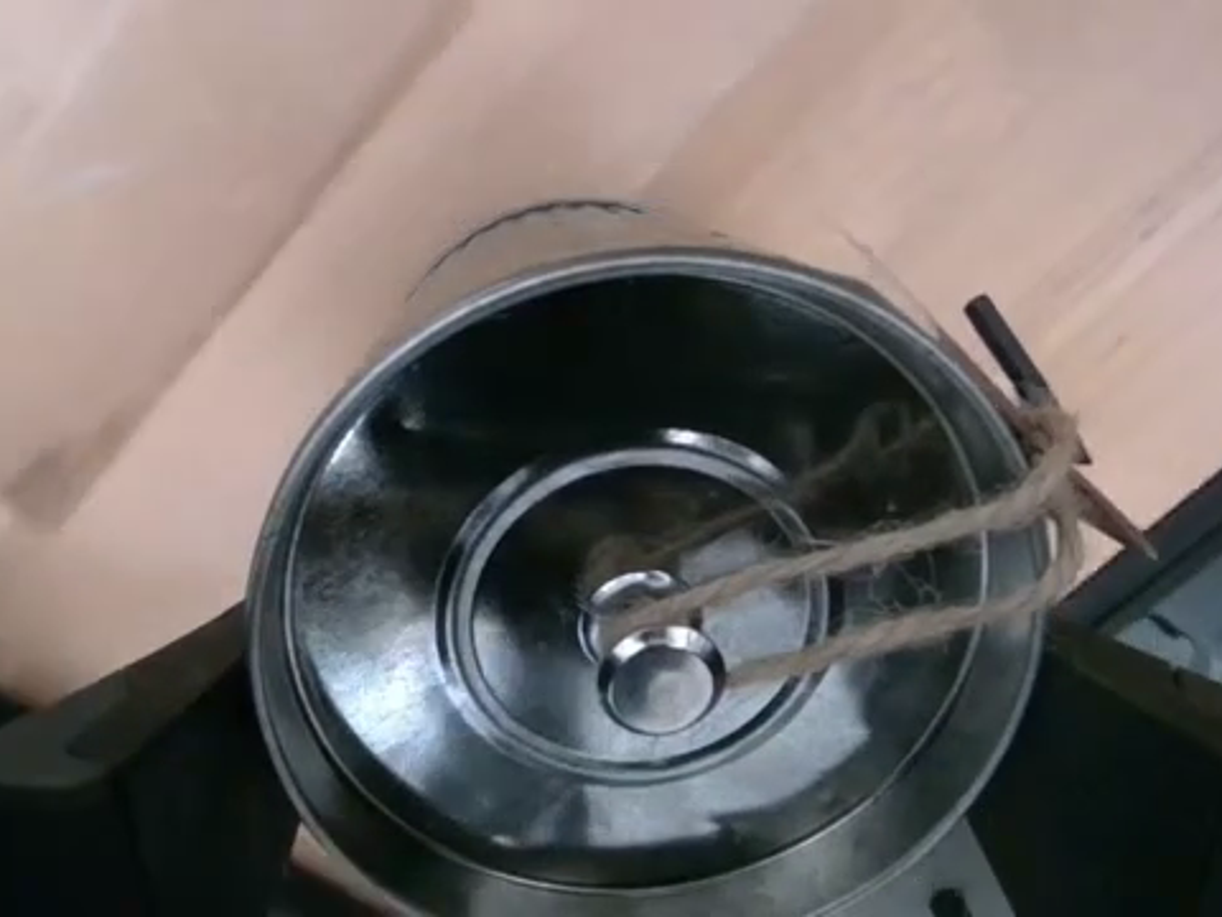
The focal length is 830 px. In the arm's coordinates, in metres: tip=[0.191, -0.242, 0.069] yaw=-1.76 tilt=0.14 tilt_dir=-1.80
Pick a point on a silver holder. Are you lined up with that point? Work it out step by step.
Silver holder: pixel (663, 683)
Going straight down, the gripper lands at: (630, 610)
Gap right in the image: about -0.005 m (measured parallel to the ground, though from here the point appears right of the landing spot)
Gap up in the image: about 0.010 m (measured parallel to the ground, though from here the point appears below the landing spot)
Image right, in the arm's axes = (cos(yaw), sin(yaw)) = (cos(-1.76), sin(-1.76)) = (-0.188, -0.982)
Image up, in the arm's axes = (-sin(yaw), cos(yaw)) = (0.982, -0.188)
Move = gap right * image right + gap up * image up = -0.005 * (-0.188, -0.982) + 0.010 * (0.982, -0.188) = (0.011, 0.003) m
Goal = tip + move = (0.191, -0.242) + (0.011, 0.003) = (0.202, -0.239) m
Distance to move = sqrt(0.011^2 + 0.003^2) = 0.011 m
Lined up (within 0.02 m)? 0.011 < 0.02, so yes
